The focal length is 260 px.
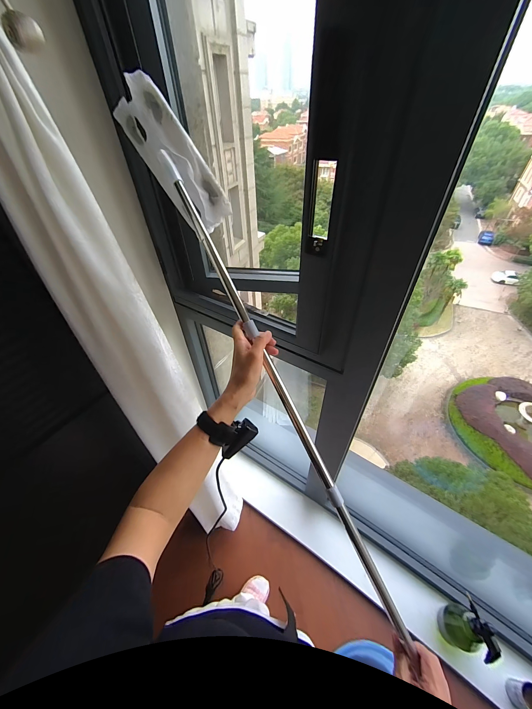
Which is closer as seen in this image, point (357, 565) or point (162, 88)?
point (162, 88)

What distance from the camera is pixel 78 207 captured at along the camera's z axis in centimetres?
37.6

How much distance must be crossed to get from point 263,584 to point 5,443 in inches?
46.01

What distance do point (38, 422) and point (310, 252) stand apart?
93.5 centimetres

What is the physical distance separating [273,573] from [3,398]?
1.304m

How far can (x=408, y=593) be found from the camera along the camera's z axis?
1196 mm

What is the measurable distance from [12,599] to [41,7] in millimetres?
1478

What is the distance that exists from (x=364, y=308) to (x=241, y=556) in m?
1.394

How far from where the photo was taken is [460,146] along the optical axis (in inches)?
13.38

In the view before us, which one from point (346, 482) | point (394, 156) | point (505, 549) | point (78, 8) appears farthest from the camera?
point (346, 482)

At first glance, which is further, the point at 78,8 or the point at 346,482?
the point at 346,482

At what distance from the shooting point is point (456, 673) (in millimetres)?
1020

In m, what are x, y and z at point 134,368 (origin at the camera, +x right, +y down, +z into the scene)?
(-0.275, 0.029, 0.552)

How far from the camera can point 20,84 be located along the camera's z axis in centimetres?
30.1

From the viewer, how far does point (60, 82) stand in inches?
20.80

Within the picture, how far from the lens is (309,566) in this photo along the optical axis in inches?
49.39

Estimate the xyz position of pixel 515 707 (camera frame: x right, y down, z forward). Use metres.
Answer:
(0.915, 1.295, 0.972)

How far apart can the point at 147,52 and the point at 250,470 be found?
1615mm

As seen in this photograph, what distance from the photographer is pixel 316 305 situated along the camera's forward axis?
0.585m

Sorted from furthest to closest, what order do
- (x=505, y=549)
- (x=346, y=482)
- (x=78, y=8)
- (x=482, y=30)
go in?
1. (x=346, y=482)
2. (x=505, y=549)
3. (x=78, y=8)
4. (x=482, y=30)

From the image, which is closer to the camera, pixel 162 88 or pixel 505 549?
pixel 162 88

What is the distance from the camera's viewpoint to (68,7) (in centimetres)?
51.9

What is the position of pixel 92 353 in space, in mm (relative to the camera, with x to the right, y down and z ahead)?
(-340, -2, 519)
